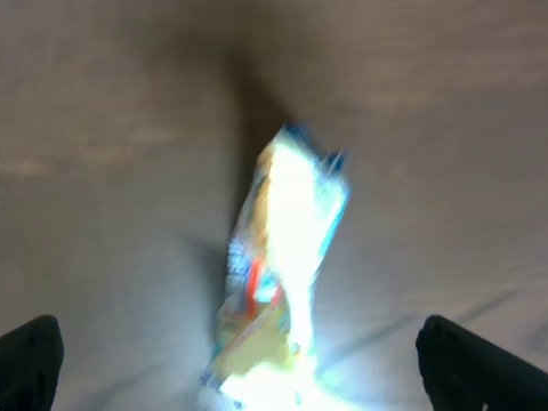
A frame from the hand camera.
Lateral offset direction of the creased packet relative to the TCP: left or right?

right

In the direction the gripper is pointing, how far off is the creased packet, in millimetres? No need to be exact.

87 mm

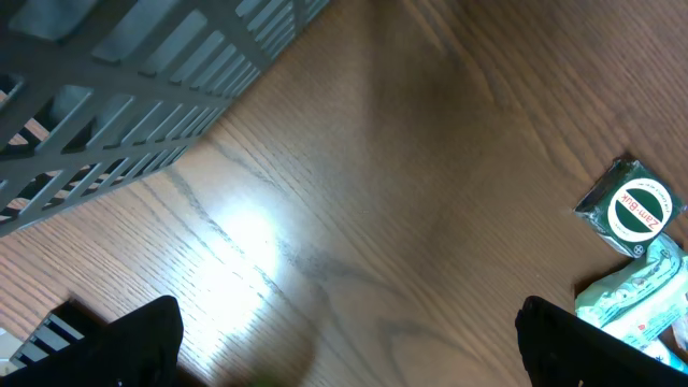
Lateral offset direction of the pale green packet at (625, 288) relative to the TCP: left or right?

right

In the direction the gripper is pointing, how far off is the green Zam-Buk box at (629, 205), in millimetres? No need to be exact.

192 mm

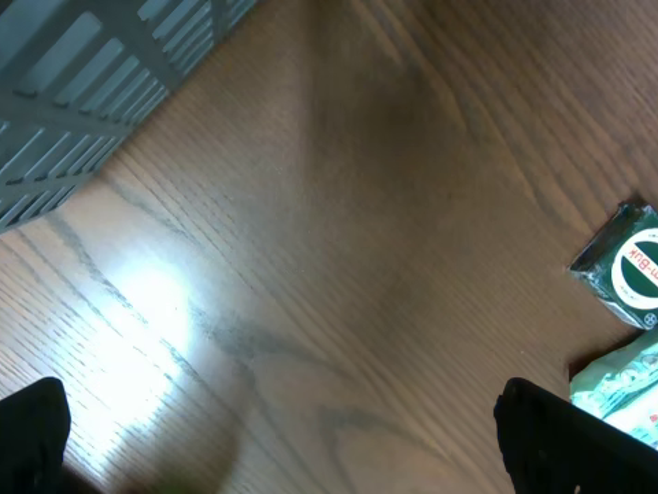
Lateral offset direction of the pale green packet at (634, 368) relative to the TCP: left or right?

right

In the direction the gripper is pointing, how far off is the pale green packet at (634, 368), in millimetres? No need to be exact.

167 mm

